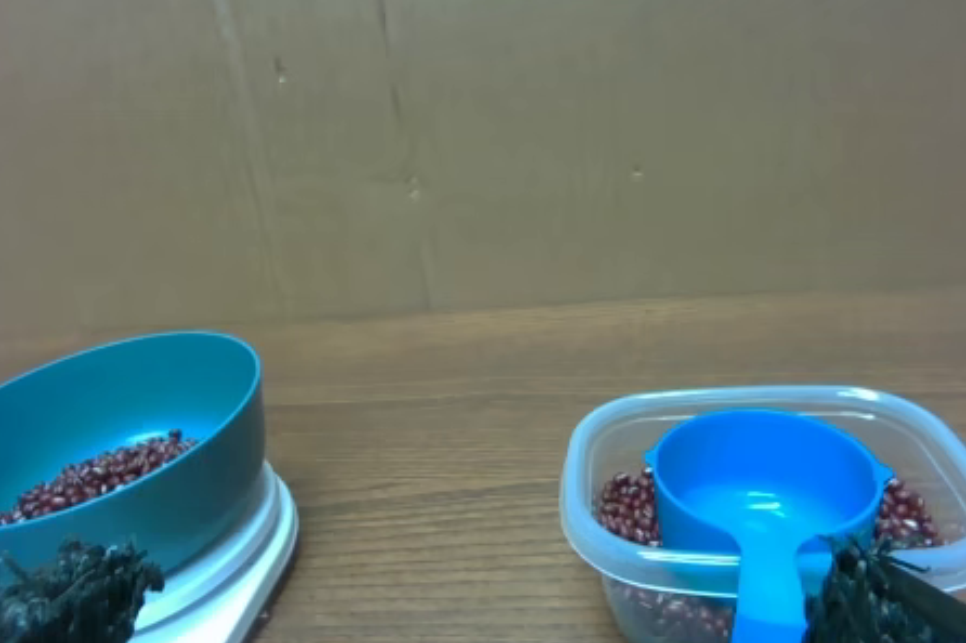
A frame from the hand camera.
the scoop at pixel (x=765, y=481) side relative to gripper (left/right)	right
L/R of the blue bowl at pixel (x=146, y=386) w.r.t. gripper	left
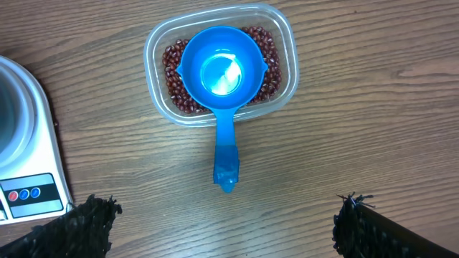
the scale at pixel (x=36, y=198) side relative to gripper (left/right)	left
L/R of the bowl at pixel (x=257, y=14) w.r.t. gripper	right
